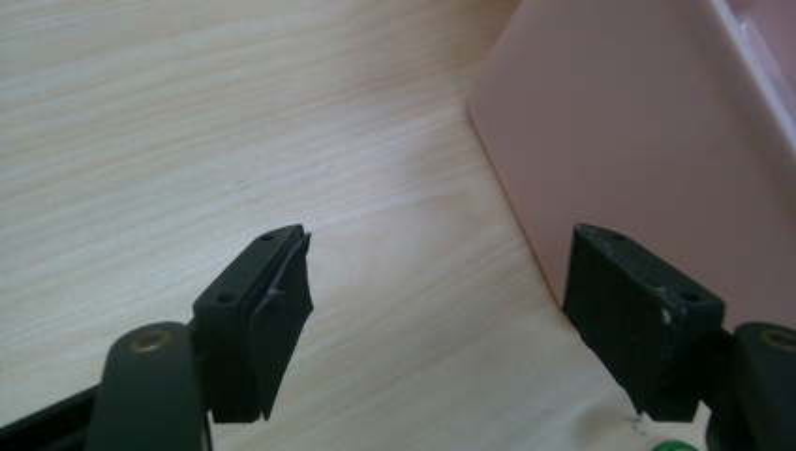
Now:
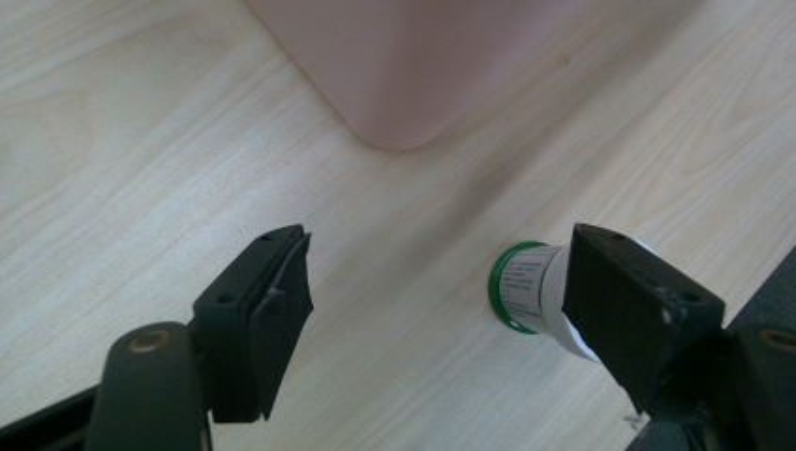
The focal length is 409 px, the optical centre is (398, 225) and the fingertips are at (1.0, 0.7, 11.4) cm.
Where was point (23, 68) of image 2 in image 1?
[344, 212]
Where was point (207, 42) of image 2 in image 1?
[470, 217]
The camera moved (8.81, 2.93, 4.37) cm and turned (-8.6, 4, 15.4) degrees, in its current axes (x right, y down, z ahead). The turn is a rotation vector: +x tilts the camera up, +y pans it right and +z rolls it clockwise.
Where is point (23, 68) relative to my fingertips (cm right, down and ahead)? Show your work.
In image 1: (344, 212)
Lens distortion: small
Without the rotation = (344, 212) rotated by (8.6, -4, -15.4) degrees = (304, 169)
Shift in x = 304 - 23 = 281 px
Pixels from centre = 304 - 398 = -94 px
Depth = (focal length × move right - pixels from centre × move ahead) / shift = (409 × 8.81 - (-94) × 4.37) / 281 = (3603.29 - (-410.78)) / 281 = 4014.07 / 281 = 14.3 cm
Right of the camera = (x - centre x) × depth / focal length = (23 - 398) × 14.3 / 409 = -13.1 cm
Down from the camera = (y - centre y) × depth / focal length = (68 - 225) × 14.3 / 409 = -5.5 cm
From the fingertips = (right, down, depth) - fingertips = (-13.1, -5.5, 14.3) - (1.0, 0.7, 11.4) = (-14.1, -6.2, 2.9) cm
Between the fingers? no
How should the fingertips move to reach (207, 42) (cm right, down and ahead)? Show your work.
In image 1: (470, 217)
Lens distortion: small
Without the rotation = (470, 217) rotated by (8.6, -4, -15.4) degrees = (429, 141)
Shift in x = 429 - 207 = 222 px
Pixels from centre = 429 - 398 = 31 px
Depth = (focal length × move right - pixels from centre × move ahead) / shift = (409 × 8.81 - 31 × 4.37) / 222 = (3603.29 - 135.47) / 222 = 3467.82 / 222 = 15.6 cm
Right of the camera ≈ -7.4 cm
Down from the camera ≈ -7.1 cm
From the fingertips = (right, down, depth) - fingertips = (-7.4, -7.1, 15.6) - (1.0, 0.7, 11.4) = (-8.4, -7.8, 4.2) cm
Between the fingers? no
